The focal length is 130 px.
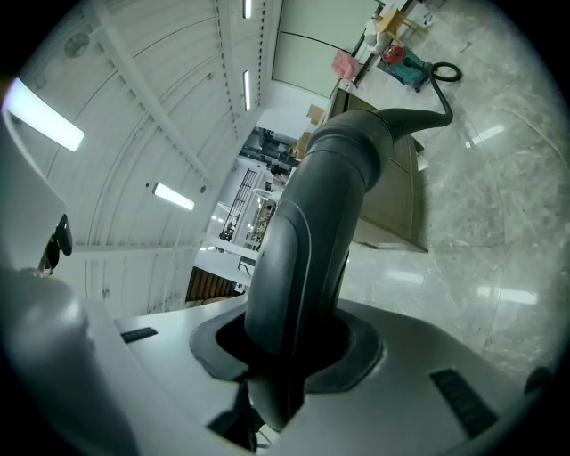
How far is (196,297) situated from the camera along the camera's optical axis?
12.656ft

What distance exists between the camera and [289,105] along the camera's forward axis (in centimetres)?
399.7

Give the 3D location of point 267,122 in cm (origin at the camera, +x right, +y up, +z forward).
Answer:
(-80.6, 464.7, 505.0)

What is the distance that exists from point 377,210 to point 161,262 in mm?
3580

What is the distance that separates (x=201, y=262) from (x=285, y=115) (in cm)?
614.1

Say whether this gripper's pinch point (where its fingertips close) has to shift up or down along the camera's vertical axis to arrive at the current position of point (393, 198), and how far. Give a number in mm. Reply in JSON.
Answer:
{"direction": "up", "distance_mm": 180}

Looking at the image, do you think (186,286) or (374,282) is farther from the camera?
(186,286)

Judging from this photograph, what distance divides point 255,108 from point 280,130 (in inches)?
68.14

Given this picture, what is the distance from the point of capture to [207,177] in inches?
115.39

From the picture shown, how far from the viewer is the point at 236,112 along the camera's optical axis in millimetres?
2925

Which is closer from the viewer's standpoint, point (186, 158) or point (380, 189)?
point (380, 189)

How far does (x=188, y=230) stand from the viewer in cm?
305.9

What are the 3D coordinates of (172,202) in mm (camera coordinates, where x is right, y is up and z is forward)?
(-1921, 423, 1869)

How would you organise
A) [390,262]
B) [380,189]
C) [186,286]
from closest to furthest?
1. [380,189]
2. [390,262]
3. [186,286]

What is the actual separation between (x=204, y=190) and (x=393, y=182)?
3.278 meters

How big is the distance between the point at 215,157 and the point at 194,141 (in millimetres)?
1011

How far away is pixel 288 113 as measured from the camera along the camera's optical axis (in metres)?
4.383

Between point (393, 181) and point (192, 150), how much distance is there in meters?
3.232

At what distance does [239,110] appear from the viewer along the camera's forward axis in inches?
118.12

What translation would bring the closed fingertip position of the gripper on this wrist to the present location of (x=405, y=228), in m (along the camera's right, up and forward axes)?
(0.538, 0.049, 0.377)

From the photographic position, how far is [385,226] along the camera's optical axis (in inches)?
18.14

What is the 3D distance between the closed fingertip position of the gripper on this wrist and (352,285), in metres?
1.148

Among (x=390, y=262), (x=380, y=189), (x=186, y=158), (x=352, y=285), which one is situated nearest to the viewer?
(x=380, y=189)

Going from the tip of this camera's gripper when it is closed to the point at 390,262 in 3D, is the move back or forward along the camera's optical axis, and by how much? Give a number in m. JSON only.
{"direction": "forward", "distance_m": 0.629}

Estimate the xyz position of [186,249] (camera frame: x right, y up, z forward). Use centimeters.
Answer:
(-261.3, -58.5, 306.3)

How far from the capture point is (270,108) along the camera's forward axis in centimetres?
428.7

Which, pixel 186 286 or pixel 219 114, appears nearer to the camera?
pixel 219 114
